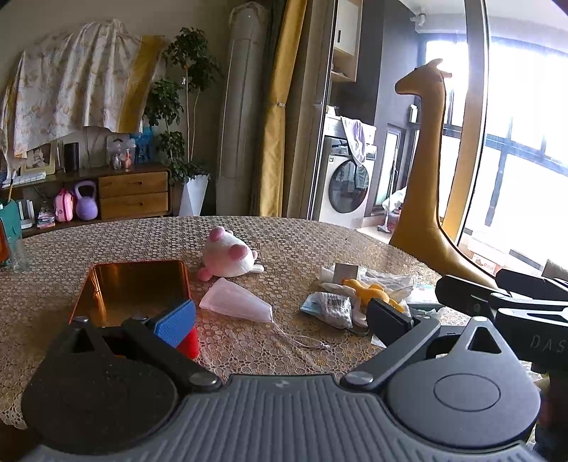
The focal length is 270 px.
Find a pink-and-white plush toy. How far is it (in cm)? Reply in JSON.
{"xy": [227, 257], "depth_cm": 49.1}
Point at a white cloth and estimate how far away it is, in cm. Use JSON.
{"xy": [354, 127], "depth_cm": 200.6}
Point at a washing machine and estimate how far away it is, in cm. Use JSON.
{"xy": [344, 182], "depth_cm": 214.1}
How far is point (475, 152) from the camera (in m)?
0.892
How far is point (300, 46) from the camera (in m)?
1.513
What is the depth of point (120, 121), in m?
1.513
